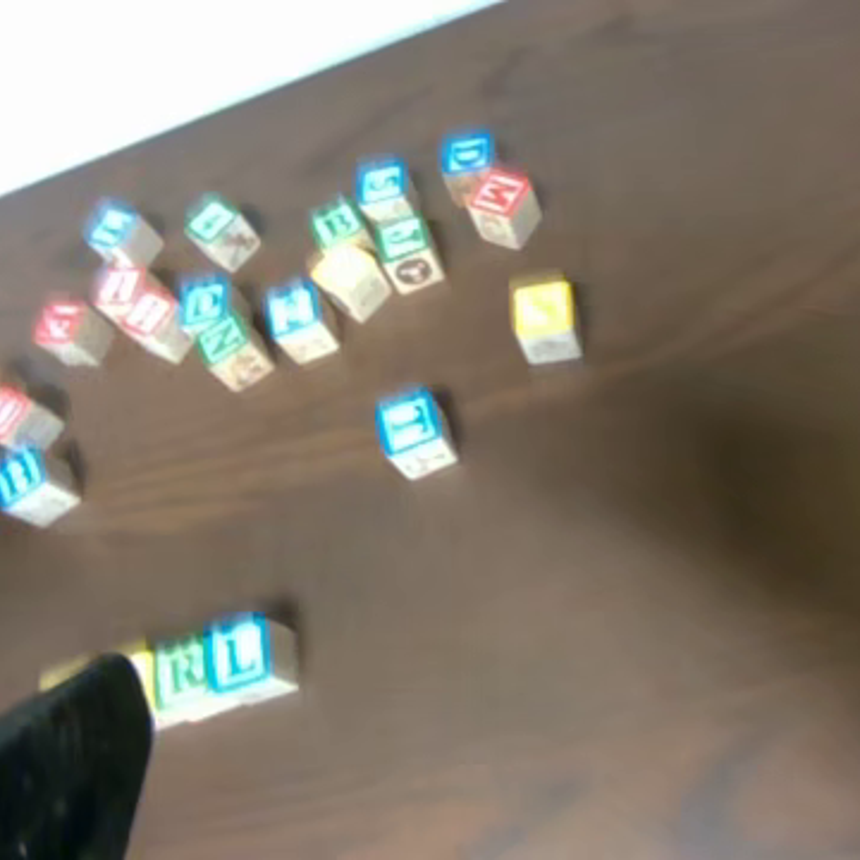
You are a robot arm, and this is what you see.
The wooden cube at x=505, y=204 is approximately 3.9 cm in width.
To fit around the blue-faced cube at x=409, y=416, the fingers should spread 3.4 cm.
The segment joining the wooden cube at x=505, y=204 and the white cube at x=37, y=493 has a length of 31.4 cm.
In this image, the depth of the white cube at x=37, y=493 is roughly 43.8 cm.
